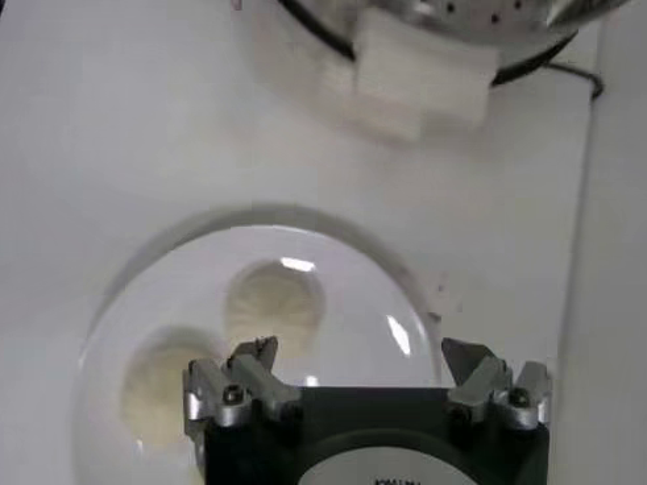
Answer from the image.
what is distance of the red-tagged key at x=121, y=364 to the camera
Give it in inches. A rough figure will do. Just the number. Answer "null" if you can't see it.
null

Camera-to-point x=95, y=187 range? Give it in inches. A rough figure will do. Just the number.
15

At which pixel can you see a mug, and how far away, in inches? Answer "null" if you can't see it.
null

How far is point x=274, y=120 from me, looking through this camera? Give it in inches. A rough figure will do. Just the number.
17

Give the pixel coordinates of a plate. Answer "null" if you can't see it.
x=363, y=284

